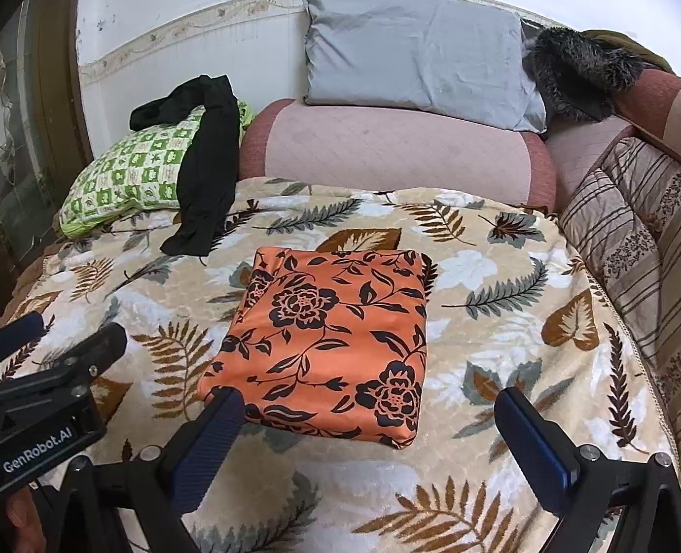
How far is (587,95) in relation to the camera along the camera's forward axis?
502mm

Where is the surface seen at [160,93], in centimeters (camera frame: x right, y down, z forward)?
(-68.0, -68.5, 82.9)

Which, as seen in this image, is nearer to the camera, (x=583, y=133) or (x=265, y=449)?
(x=265, y=449)

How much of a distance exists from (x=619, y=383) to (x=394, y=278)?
392 millimetres

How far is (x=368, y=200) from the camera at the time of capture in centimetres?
63.7

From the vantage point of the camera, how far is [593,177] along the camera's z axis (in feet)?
1.674

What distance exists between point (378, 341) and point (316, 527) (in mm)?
204

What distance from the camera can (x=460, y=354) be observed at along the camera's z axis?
365 mm

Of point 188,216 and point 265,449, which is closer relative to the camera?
point 265,449

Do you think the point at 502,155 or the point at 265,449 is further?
the point at 502,155

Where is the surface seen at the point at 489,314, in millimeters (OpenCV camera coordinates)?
(223, 55, 416)

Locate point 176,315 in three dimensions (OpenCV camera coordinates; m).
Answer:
(-0.255, 0.056, 0.420)

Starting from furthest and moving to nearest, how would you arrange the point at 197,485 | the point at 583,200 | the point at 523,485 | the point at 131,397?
the point at 583,200, the point at 131,397, the point at 523,485, the point at 197,485

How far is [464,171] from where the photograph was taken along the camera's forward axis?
2.043ft

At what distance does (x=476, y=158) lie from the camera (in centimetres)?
61.6

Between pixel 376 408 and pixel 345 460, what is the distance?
0.223 feet

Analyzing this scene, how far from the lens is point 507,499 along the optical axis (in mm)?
210

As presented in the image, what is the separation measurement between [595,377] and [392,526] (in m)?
0.338

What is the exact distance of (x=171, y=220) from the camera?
609mm

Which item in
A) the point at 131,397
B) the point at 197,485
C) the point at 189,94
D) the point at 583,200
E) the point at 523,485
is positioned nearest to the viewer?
the point at 197,485

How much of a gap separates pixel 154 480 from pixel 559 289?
59.7cm

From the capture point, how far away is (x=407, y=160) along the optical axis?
0.637m

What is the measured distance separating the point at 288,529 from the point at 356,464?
0.098 m
